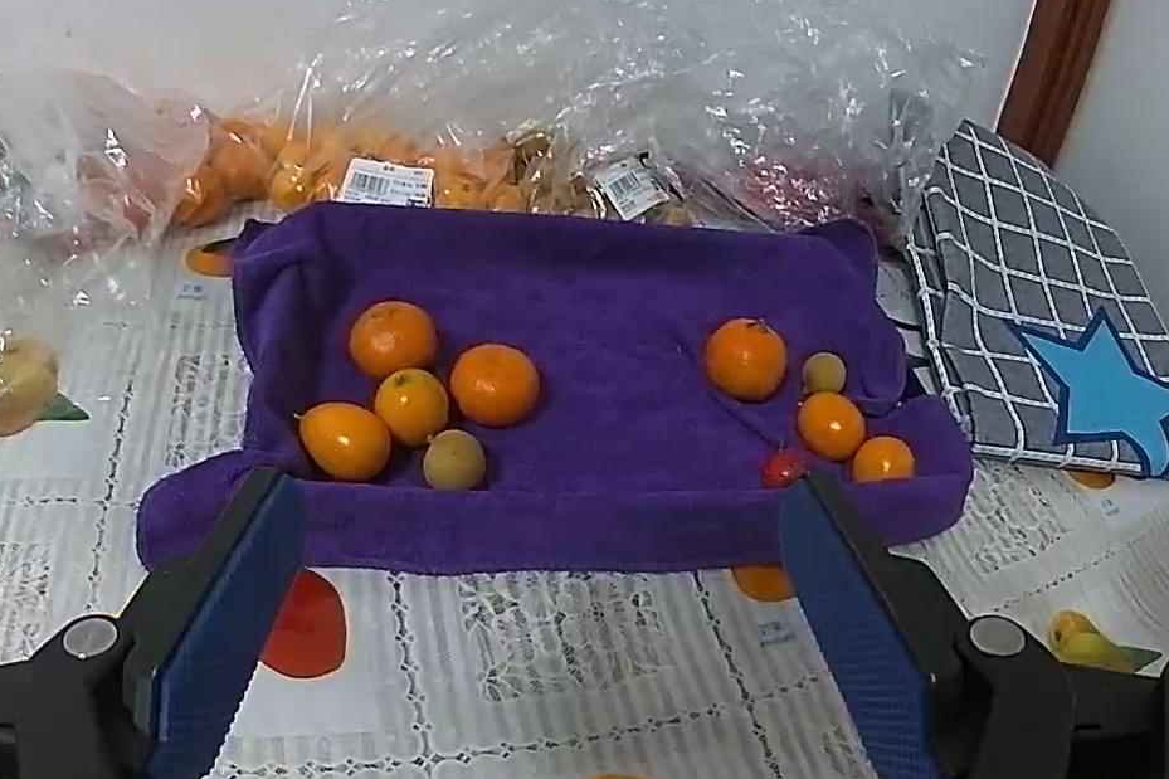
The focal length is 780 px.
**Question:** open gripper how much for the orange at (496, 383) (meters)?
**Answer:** 0.041 meters.

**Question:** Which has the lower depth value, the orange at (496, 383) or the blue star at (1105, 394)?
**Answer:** The orange.

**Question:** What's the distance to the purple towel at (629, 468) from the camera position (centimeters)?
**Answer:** 35.1 centimeters.

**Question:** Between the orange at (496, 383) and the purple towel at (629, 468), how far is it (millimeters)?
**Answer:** 74 millimeters.

